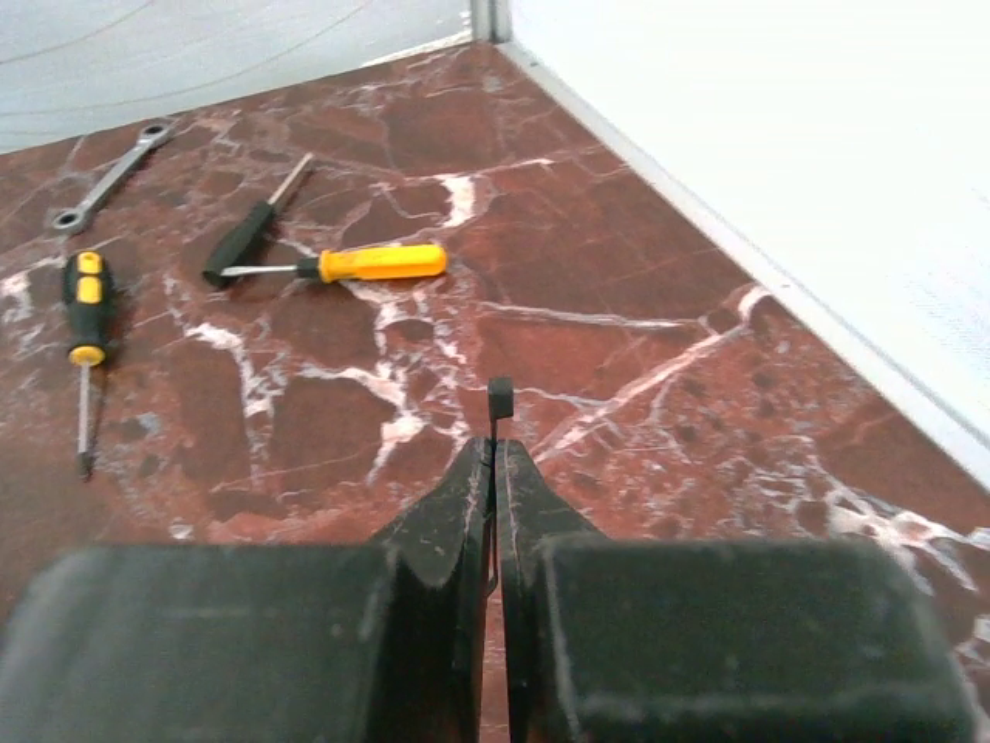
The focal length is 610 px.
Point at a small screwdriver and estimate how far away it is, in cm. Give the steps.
Location: (396, 262)
Edges: (223, 274), (445, 258)
Apparent size = sqrt((445 - 223)^2 + (274 - 258)^2) = 223 px
True size: about 13.2 cm
Depth = focal length * true size / apparent size = 610 * 13.2 / 223 = 36.1 cm
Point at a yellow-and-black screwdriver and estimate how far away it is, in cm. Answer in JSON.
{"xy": [87, 290], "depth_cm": 34.1}
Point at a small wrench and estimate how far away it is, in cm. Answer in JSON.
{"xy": [70, 220], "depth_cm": 41.9}
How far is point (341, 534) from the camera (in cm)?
26.0
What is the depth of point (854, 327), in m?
0.321
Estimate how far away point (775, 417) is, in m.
0.287
